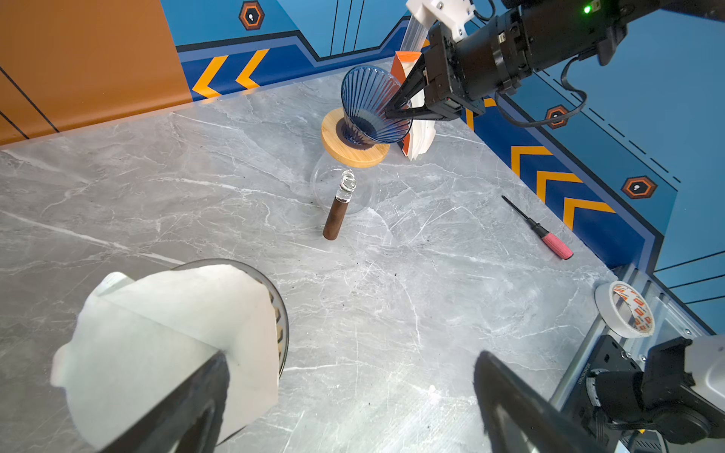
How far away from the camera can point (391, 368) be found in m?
0.34

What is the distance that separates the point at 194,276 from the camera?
0.16 meters

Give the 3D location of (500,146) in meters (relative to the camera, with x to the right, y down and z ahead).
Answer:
(0.387, -0.184, 0.669)

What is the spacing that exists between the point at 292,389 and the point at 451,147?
0.54 meters

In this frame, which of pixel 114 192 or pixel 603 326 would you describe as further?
pixel 603 326

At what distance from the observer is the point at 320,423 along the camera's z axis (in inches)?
11.68

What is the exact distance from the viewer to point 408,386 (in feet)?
1.10

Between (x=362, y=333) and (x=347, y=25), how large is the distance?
615mm

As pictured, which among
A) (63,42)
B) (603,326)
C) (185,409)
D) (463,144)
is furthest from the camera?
(463,144)

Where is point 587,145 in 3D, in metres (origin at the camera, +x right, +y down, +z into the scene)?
(0.488, -0.146, 0.528)

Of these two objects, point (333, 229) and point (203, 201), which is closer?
point (333, 229)

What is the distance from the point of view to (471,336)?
1.268ft

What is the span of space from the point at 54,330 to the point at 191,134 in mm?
302

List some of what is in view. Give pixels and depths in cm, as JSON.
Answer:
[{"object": "grey vessel", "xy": [280, 313], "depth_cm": 18.0}, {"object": "blue dripper", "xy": [364, 102], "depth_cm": 33.6}, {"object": "white filter", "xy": [168, 333], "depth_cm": 14.3}]

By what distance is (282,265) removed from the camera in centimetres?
37.0

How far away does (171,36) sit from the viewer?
1.329 feet

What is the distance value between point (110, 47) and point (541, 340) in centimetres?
78.5

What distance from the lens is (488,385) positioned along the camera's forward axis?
8.8 cm
